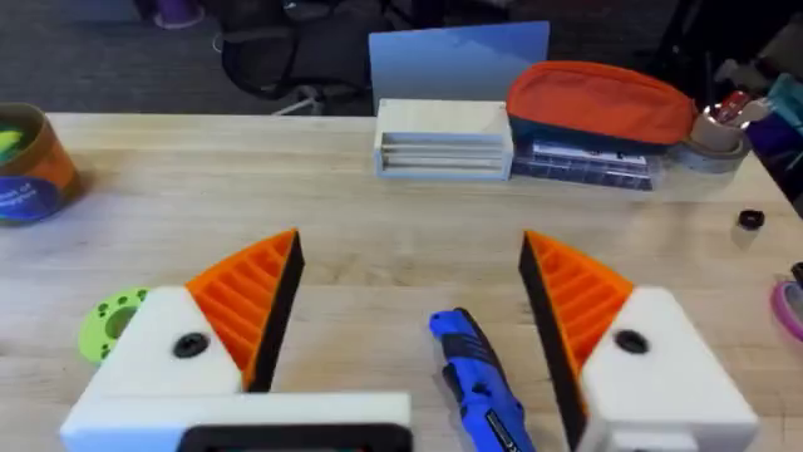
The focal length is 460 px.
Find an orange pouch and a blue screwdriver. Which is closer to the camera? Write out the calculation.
Orange pouch: pixel (600, 102), depth ≈ 58.8 cm
Blue screwdriver: pixel (477, 389), depth ≈ 41.3 cm
Depths: 41.3 < 58.8
Answer: blue screwdriver
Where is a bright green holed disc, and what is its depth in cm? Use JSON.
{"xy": [112, 323], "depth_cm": 47.5}
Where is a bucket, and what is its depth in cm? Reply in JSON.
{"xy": [30, 163], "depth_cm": 53.4}
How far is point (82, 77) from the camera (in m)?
2.436
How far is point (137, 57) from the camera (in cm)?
256.8
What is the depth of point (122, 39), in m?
2.688
